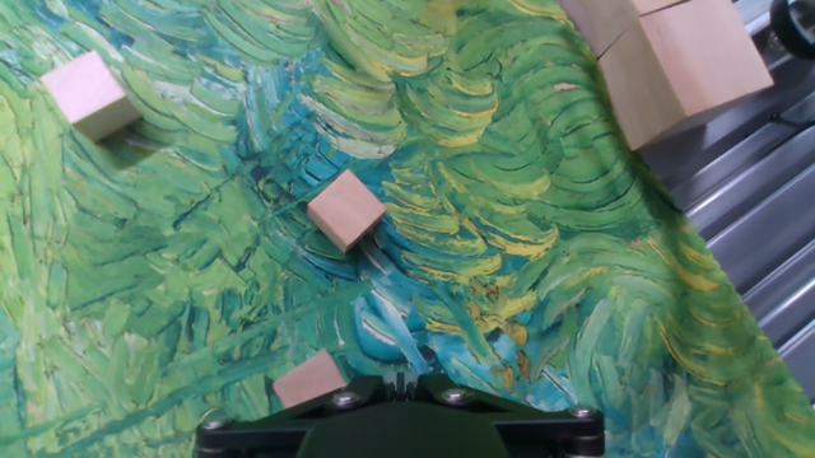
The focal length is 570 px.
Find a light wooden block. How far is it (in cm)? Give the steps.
Position in the image: (315, 379)
Opposite edges: (280, 400), (336, 367)
Size in the image = √((336 - 280)² + (400 - 367)²) = 65 px
Physical size ≈ 3.0 cm
Distance = focal length · physical size / size in the image = 570 · 3.0 / 65 = 26.3 cm
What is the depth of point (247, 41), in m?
0.34
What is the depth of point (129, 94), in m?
0.32
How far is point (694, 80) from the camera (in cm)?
31.1
